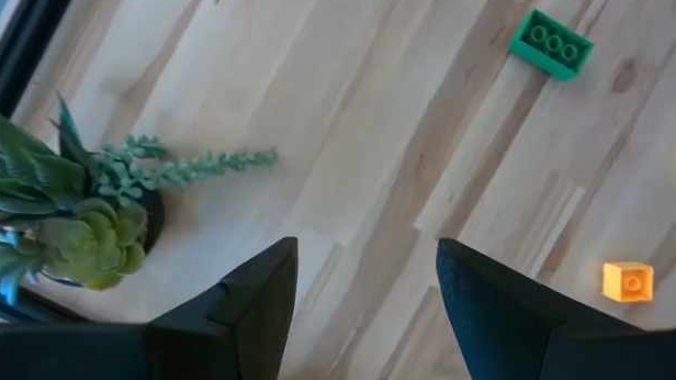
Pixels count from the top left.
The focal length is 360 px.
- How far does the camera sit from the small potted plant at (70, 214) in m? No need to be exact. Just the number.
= 0.25
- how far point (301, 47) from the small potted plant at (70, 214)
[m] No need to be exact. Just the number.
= 0.22
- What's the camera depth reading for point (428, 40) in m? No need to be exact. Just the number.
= 0.32
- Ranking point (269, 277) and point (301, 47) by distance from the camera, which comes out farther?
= point (301, 47)
